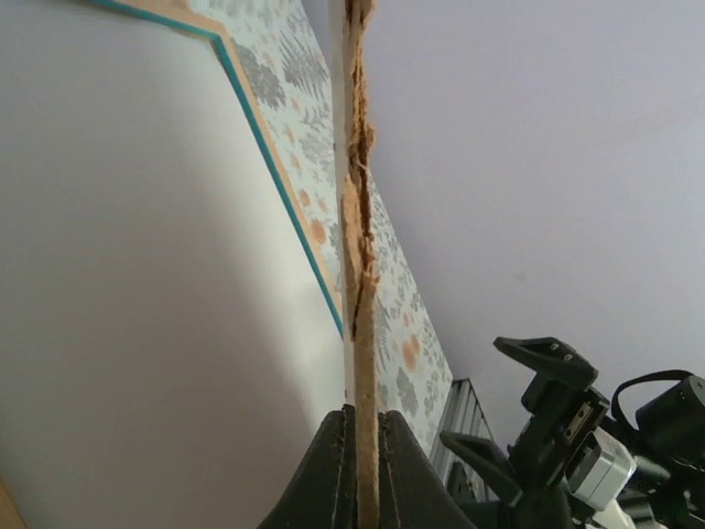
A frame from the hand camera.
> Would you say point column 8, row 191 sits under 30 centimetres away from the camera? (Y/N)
Y
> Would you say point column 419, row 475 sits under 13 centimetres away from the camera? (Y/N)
Y
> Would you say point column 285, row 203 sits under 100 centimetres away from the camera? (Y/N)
Y
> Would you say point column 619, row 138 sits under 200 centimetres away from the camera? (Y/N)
Y
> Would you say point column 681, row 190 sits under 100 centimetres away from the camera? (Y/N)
Y
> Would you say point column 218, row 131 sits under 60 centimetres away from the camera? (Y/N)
Y
